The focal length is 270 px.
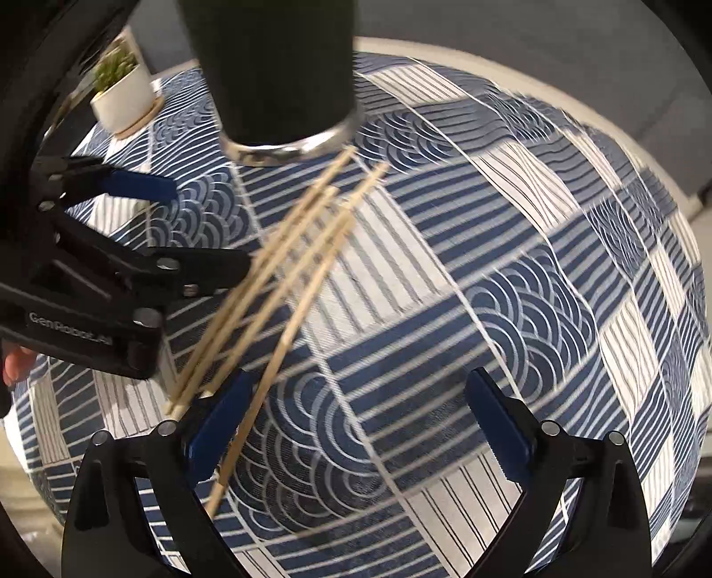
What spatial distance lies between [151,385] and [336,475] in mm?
108

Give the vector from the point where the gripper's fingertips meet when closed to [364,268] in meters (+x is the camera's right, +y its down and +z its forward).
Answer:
(0.004, -0.050, 0.007)

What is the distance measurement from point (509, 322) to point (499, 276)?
2.6 cm

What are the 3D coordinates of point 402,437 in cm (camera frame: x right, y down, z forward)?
(2.1, 6.2, 10.9)

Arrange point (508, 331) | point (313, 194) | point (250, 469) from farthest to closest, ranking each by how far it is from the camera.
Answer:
point (313, 194), point (508, 331), point (250, 469)

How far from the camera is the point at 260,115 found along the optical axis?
13.2cm

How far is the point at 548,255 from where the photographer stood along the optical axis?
140 mm

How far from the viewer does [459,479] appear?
0.328ft

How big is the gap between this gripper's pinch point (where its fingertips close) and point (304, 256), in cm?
6.3

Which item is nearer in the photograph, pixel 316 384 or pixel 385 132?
pixel 316 384

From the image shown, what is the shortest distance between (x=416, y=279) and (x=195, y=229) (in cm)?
13.5

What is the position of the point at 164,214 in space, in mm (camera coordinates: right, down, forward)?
(-133, -57, 151)

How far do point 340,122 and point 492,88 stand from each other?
206mm

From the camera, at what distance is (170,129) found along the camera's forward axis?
0.191m

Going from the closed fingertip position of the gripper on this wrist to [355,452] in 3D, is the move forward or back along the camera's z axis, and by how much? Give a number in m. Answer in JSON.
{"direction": "back", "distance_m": 0.023}

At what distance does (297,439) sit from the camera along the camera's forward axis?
0.355 feet

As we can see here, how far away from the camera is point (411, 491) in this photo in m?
0.099

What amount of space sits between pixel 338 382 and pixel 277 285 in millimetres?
56

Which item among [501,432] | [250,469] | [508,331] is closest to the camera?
[501,432]

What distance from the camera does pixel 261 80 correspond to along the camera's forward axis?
0.109 meters

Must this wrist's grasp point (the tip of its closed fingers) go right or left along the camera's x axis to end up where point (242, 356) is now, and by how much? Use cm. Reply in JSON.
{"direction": "left", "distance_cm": 5.4}

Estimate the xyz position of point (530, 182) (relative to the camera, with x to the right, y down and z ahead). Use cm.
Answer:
(13.1, -8.5, 16.1)

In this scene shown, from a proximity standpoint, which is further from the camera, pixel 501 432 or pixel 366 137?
pixel 366 137

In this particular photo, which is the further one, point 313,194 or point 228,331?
point 313,194

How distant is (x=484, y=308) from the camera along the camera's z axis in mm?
129

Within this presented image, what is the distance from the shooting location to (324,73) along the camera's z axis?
0.390 ft
